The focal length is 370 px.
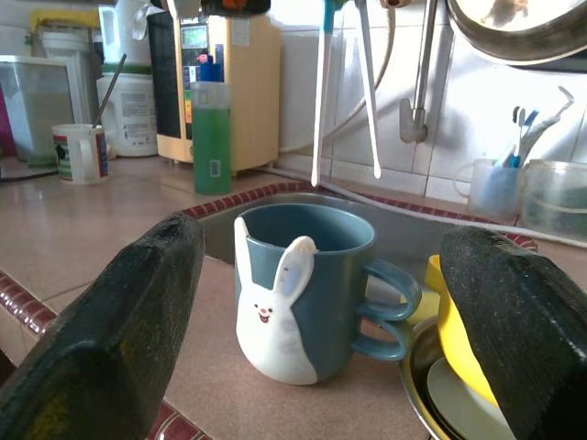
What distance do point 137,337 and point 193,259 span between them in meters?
0.032

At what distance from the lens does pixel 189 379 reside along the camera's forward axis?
22.5cm

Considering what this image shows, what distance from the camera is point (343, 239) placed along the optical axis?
242mm

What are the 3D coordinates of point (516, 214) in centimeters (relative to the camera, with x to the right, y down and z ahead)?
(32.2, -0.2, 53.1)

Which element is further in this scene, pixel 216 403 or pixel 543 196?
pixel 543 196

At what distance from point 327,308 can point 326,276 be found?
0.020 meters

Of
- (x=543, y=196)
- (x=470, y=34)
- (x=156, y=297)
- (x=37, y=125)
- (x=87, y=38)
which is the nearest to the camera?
(x=156, y=297)

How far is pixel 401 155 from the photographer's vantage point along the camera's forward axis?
2.160 feet

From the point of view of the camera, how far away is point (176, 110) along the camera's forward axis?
2.301 ft

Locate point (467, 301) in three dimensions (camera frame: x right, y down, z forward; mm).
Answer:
(42, 20, 88)

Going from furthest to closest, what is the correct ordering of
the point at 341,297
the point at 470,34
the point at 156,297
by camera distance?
1. the point at 470,34
2. the point at 341,297
3. the point at 156,297

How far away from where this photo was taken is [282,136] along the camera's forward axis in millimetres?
784

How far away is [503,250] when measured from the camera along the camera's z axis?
0.256ft

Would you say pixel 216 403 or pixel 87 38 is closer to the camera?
pixel 216 403

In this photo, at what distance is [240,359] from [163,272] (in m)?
0.191

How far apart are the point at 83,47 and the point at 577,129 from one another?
988mm

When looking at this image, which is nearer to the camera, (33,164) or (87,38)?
(33,164)

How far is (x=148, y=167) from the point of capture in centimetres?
75.6

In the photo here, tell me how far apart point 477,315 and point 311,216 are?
0.173 m

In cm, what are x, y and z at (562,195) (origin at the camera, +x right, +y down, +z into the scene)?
(32.5, -2.4, 44.3)

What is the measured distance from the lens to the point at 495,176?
52.2cm

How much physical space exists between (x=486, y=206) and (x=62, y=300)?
0.535 meters

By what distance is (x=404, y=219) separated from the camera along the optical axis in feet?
1.917
